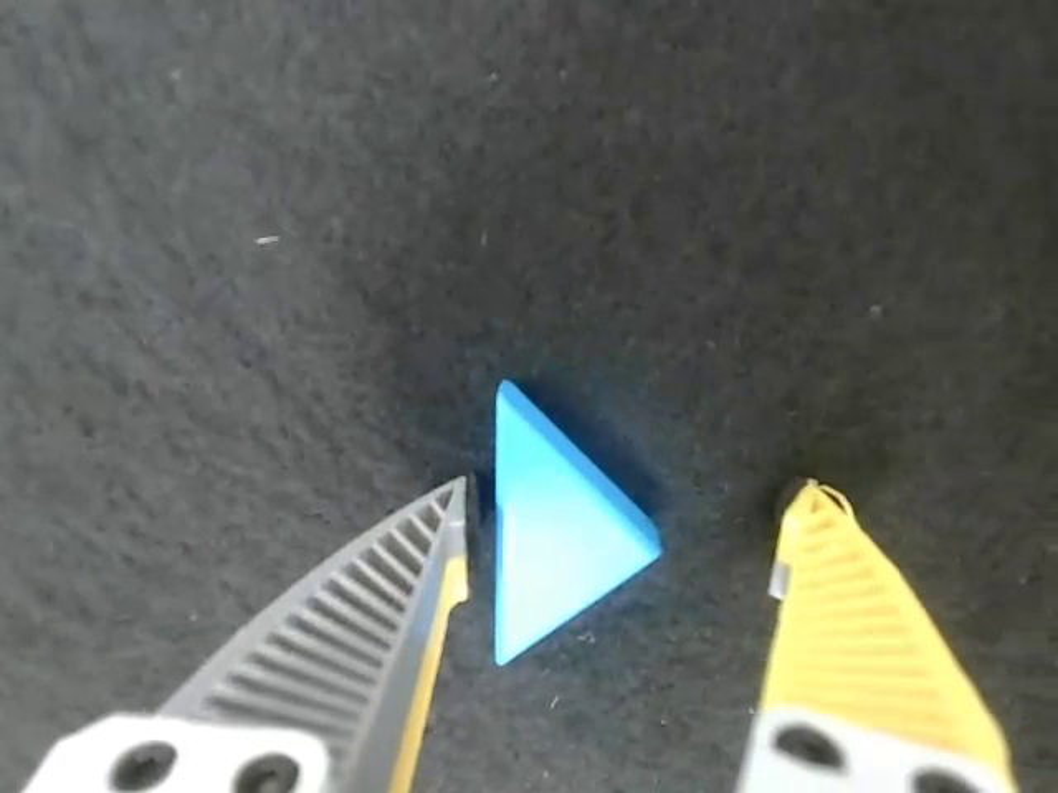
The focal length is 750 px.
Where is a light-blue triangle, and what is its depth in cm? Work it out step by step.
Position in the image: (554, 529)
Edges: (495, 522), (653, 522)
Apparent size = 653 - 495 = 158 px
True size: about 2.4 cm
Distance from the camera = focal length * true size / apparent size = 750 * 2.4 / 158 = 11.4 cm
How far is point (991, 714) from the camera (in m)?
0.127
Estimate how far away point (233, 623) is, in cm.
12.8
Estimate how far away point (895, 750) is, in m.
0.070
